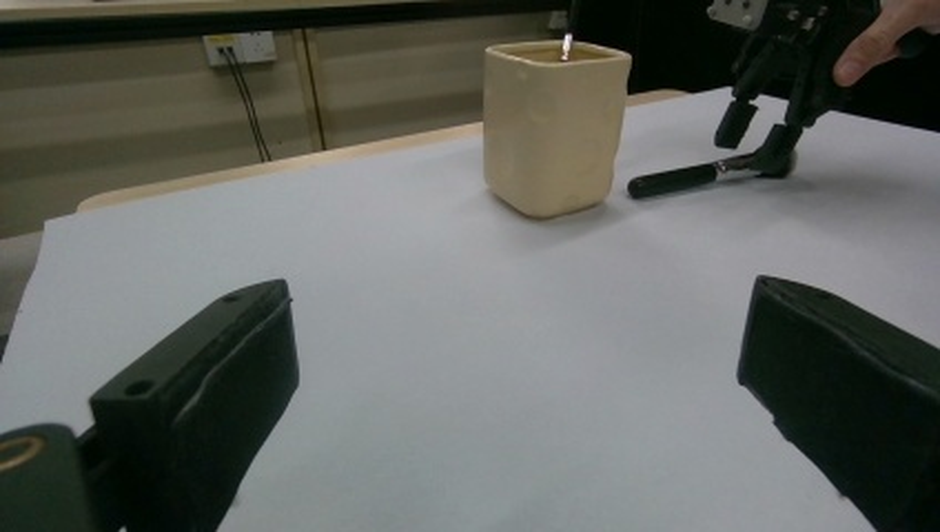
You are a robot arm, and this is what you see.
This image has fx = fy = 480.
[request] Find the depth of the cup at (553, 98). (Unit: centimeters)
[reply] 29.8
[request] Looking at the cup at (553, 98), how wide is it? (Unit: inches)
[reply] 3.8
